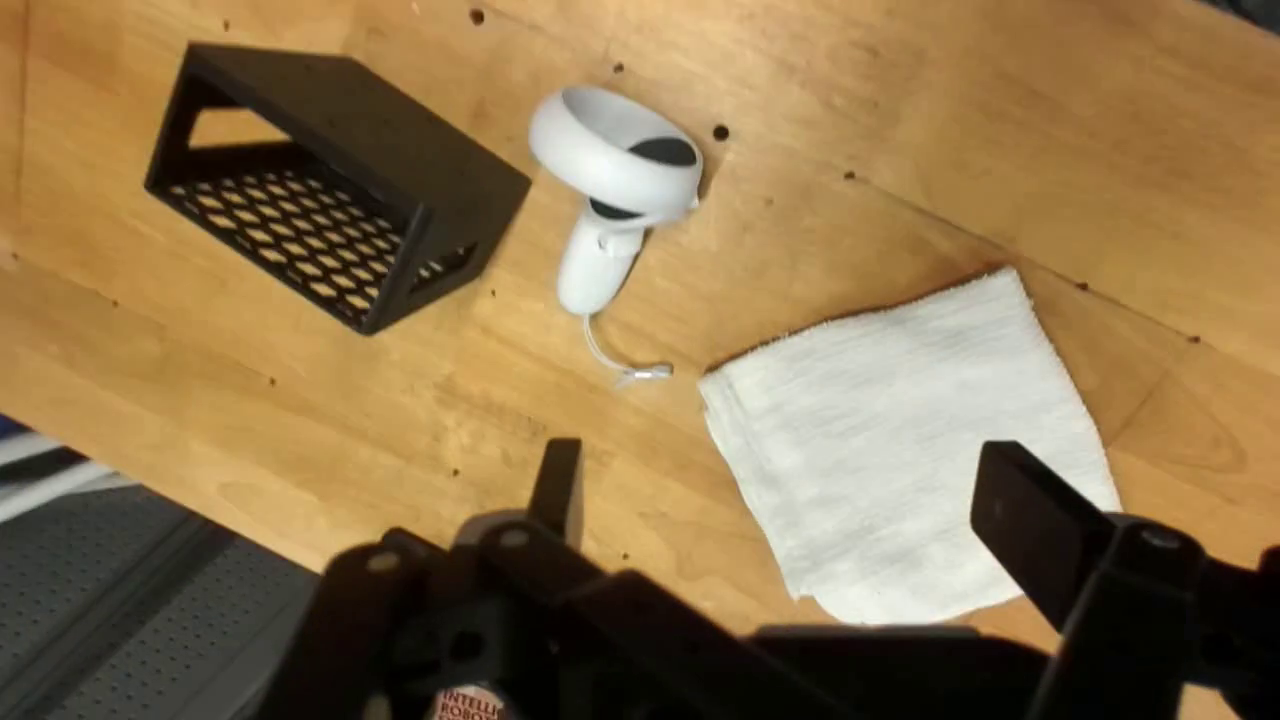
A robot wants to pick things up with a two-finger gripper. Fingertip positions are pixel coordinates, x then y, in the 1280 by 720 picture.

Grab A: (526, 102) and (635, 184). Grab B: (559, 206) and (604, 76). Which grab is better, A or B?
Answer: B

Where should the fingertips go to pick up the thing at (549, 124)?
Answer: [[552, 211], [661, 105]]

